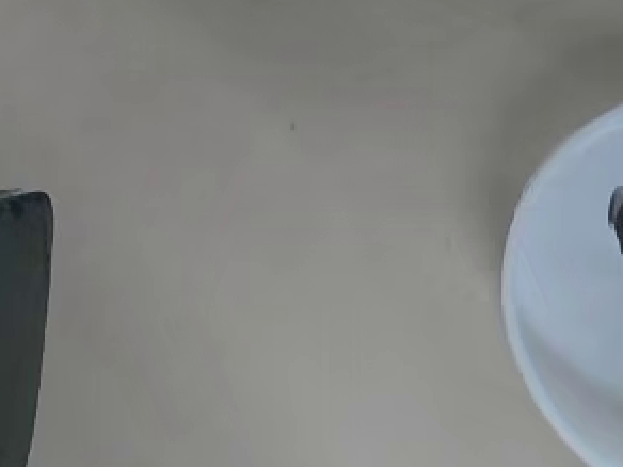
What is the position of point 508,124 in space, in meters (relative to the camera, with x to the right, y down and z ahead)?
(0.036, -0.020, 0.155)

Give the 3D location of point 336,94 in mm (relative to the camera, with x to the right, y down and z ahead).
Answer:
(5, -27, 158)

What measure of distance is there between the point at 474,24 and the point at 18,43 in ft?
0.295

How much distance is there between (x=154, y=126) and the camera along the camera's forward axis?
159 millimetres

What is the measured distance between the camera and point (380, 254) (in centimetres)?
15.7

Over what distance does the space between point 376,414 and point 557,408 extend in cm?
3.0

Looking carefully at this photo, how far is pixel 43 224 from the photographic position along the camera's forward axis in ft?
0.310

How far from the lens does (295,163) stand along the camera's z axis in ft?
0.519

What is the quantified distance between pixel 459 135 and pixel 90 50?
7.4 cm

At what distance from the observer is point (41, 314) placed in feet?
0.306

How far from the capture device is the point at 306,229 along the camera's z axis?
0.157m

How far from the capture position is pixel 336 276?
0.514 ft

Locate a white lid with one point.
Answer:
(596,297)

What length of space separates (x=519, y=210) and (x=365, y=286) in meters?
0.031

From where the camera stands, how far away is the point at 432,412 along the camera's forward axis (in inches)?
5.94
